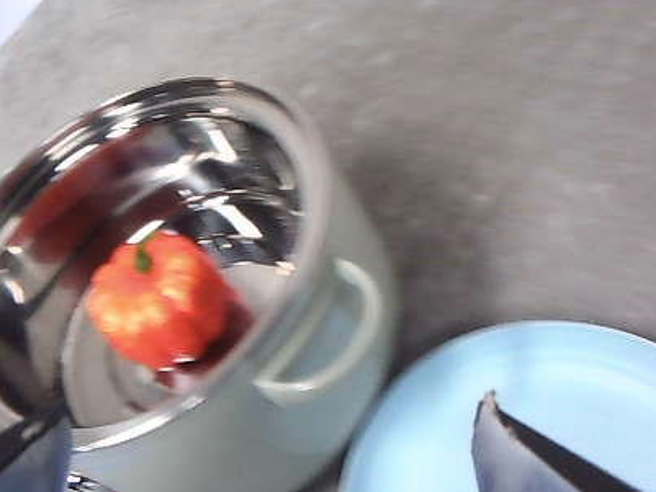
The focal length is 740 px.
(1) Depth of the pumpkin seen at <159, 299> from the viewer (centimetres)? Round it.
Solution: 39 cm or so.
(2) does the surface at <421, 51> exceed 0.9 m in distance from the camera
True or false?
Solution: False
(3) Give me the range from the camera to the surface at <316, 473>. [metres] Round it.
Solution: Estimated at 0.39 m.
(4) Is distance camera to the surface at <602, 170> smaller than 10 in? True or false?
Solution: False
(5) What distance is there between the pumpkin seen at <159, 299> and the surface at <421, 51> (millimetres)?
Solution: roughly 310 mm
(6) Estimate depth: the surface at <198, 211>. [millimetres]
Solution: 483 mm from the camera.
